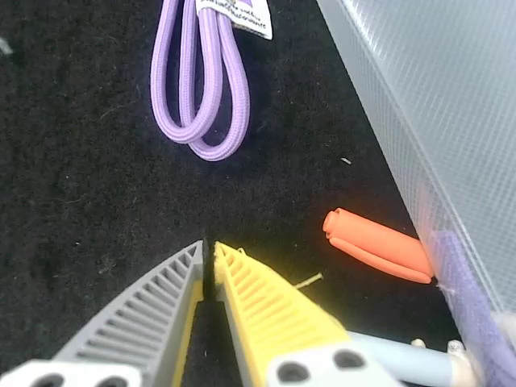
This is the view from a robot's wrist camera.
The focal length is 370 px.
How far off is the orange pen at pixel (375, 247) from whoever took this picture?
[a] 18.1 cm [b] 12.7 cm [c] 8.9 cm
[b]
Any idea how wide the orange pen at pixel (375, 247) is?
1.5 cm
